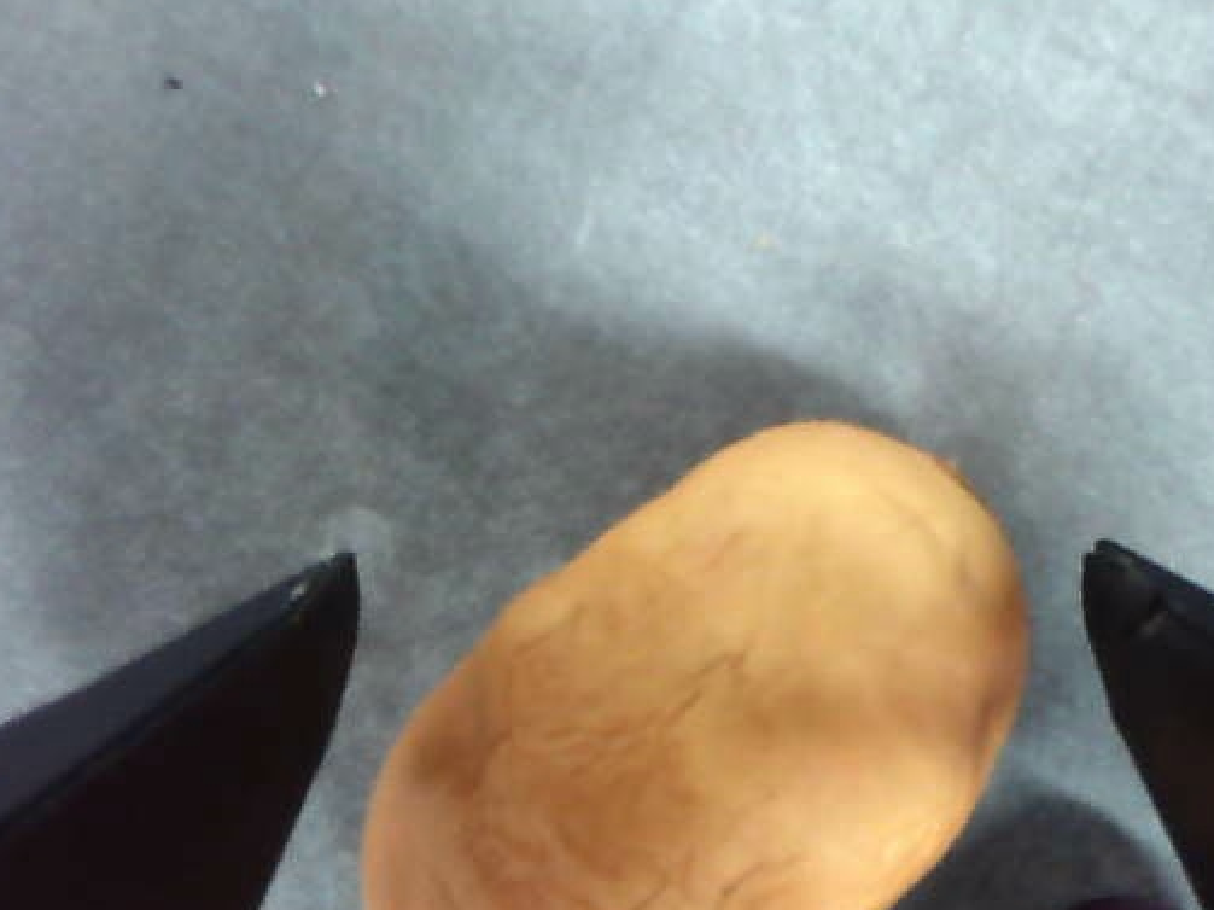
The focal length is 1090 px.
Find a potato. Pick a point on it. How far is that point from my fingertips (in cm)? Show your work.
Where the fingertips would meet: pixel (722, 582), depth ≈ 13.3 cm
Potato: pixel (718, 710), depth ≈ 11.5 cm
Ahead = object depth − fingertip depth = 11.5 − 13.3 = -1.8 cm
Right of the fingertips ≈ 0.0 cm
Down from the fingertips ≈ 1.0 cm
Distance = √(ahead² + right² + down²) = √((-1.8)² + 0.0² + 1.0²) = 2.1 cm
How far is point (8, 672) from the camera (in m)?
0.204
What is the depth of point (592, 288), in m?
0.194
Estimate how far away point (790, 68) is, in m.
0.192
